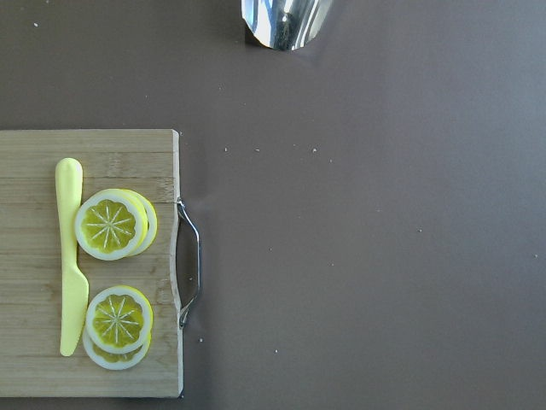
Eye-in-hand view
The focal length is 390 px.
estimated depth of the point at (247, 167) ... 362 millimetres
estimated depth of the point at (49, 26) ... 359 millimetres
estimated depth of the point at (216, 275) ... 364 millimetres
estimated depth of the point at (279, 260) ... 363 millimetres
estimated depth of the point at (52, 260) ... 348 millimetres
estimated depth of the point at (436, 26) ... 358 millimetres
